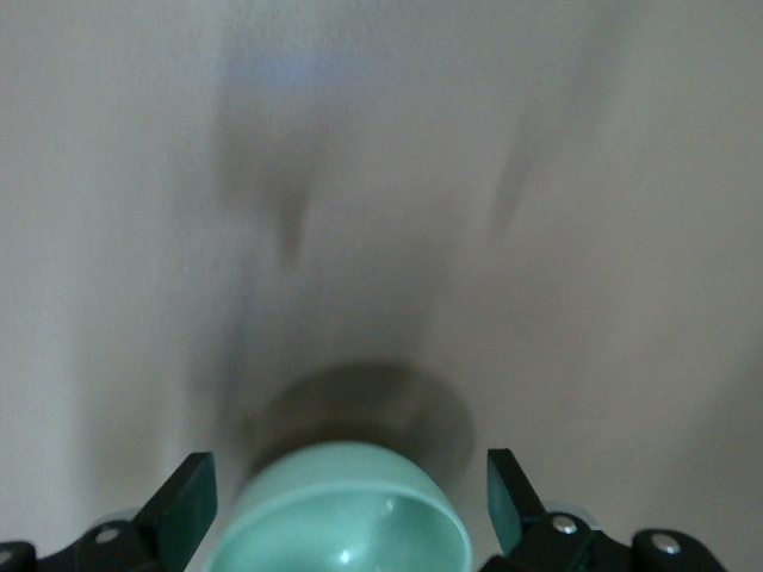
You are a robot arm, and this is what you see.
Q1. How far does the arm still need to advance before the fingertips are even with the green bowl at (x=345, y=517)? Use mm.
A1. 86 millimeters

Q2. For the fingers to point straight at the green bowl at (x=345, y=517), how much horizontal and vertical travel is needed? Use mm.
A2. left by 10 millimeters / down by 80 millimeters

